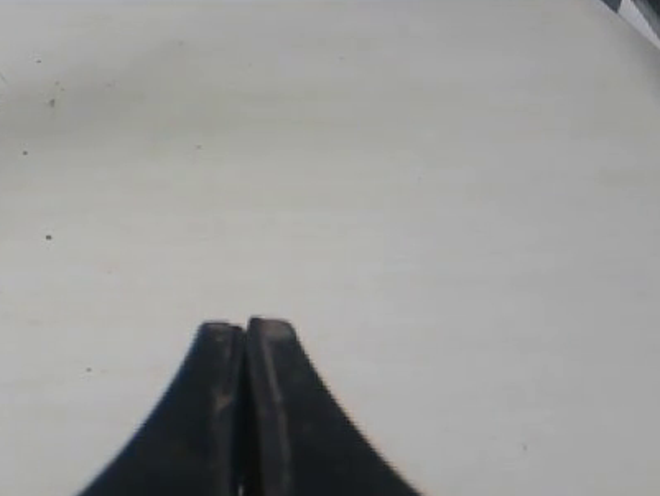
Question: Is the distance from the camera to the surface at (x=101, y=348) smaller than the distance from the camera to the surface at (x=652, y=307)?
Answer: yep

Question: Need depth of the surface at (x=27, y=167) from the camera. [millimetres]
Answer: 450 mm

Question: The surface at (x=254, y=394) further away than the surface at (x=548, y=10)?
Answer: nope

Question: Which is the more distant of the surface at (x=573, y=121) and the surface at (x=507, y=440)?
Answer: the surface at (x=573, y=121)

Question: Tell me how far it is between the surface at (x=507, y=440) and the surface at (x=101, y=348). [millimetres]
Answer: 172 mm

